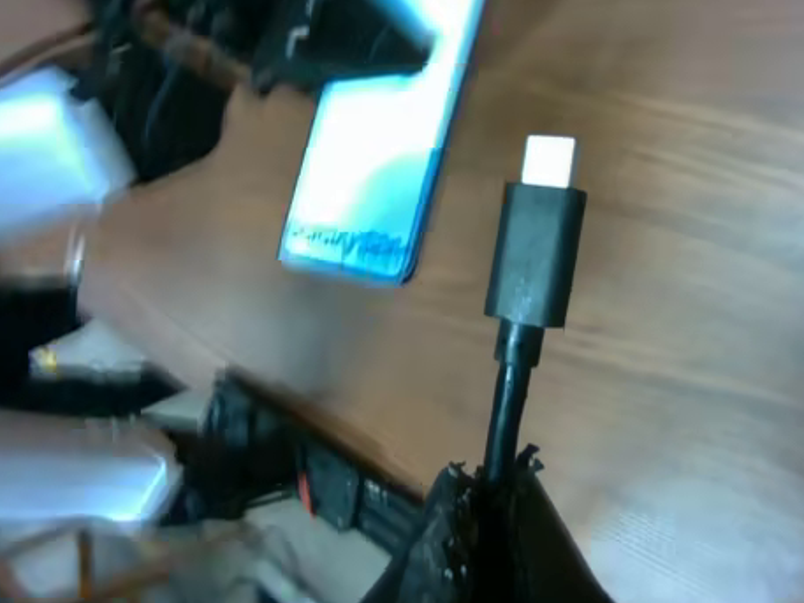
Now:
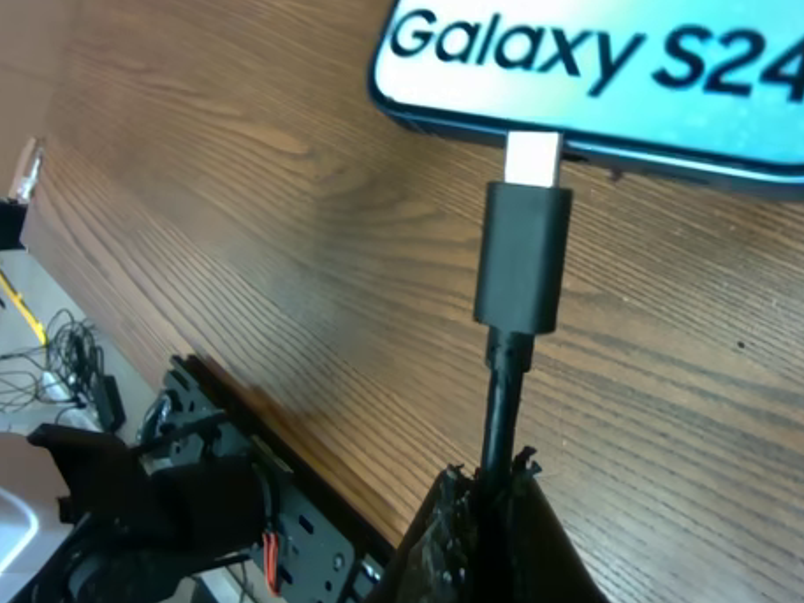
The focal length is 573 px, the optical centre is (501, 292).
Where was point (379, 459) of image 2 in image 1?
[370, 416]
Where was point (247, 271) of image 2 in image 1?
[262, 302]
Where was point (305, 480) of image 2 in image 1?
[321, 437]
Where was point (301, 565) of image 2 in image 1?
[325, 490]
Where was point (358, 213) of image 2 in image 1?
hidden
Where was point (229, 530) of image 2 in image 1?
[278, 473]
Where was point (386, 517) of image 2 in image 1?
[380, 453]
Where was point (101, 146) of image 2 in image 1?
[134, 222]
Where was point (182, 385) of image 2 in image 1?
[224, 390]
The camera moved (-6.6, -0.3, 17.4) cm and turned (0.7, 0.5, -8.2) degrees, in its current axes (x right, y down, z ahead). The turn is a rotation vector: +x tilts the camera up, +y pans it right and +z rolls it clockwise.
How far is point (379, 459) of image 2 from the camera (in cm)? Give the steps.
In image 1: (370, 416)
Lens distortion: small
Without the rotation = (370, 416) rotated by (-0.7, -0.5, 8.2) degrees = (347, 403)
Disparity in y = 403 - 459 = -56 px
Pixels from centre = 403 - 292 = 111 px
Depth = (focal length × move down - pixels from centre × move ahead) / disparity = (573 × (-0.3) - 111 × 17.4) / (-56) = (-171.9 - 1931.4) / (-56) = -2103.3 / (-56) = 37.6 cm
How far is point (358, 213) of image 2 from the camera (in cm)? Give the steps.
In image 1: hidden, so can't triangulate
Depth by eye ≈ 39.3 cm
